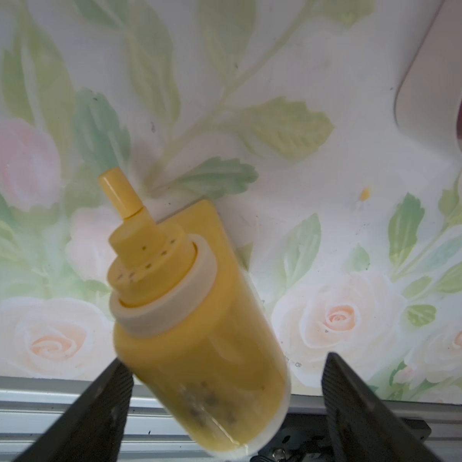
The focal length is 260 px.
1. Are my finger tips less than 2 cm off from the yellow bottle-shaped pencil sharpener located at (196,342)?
No.
